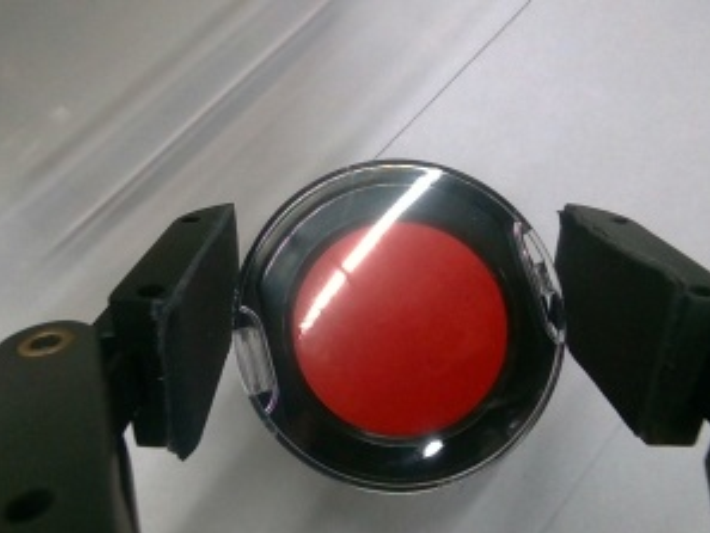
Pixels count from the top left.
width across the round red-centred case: 2 in
